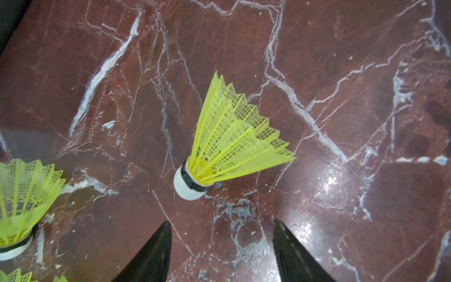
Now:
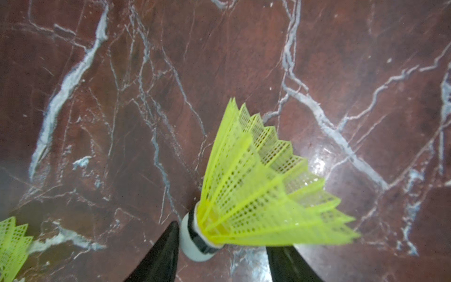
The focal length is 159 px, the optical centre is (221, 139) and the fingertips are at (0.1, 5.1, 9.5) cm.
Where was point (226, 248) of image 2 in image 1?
[211, 201]
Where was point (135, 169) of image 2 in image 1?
[147, 132]
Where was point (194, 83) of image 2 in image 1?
[198, 69]
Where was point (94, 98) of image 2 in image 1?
[123, 77]
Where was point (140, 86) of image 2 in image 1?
[157, 70]
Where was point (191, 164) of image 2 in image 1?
[189, 131]
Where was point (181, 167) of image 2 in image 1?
[182, 133]
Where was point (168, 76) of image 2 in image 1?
[179, 63]
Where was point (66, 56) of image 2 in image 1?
[107, 46]
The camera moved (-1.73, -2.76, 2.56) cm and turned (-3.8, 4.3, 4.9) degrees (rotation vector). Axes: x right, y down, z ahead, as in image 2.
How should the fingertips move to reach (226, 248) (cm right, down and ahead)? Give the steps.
In image 1: (211, 201)
Lens distortion: small
Corrected for the turn = (211, 201) rotated by (3.8, -4.3, -4.9) degrees = (204, 191)
Shift in y = 191 − 248 = -57 px
Pixels from centre = 191 − 139 = 52 px
Depth = (focal length × move down − pixels from centre × move ahead) / shift = (159 × (-2.76) − 52 × 2.56) / (-57) = (-438.84 − 133.12) / (-57) = -571.96 / (-57) = 10.0 cm
Right of the camera ≈ 0.3 cm
Down from the camera ≈ 6.5 cm
From the fingertips = (right, down, depth) − fingertips = (0.3, 6.5, 10.0) − (0.1, 5.1, 9.5) = (0.2, 1.4, 0.5) cm
Between the fingers? maybe
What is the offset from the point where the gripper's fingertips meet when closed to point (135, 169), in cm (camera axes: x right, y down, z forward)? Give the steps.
In image 1: (147, 132)
Lens distortion: small, but non-square pixels can throw off triangulation
Depth by eye ≈ 11.0 cm
Right of the camera ≈ -6.0 cm
Down from the camera ≈ 1.9 cm
From the fingertips = (right, down, depth) − fingertips = (-6.0, 1.9, 11.0) − (0.1, 5.1, 9.5) = (-6.1, -3.2, 1.5) cm
Between the fingers? no
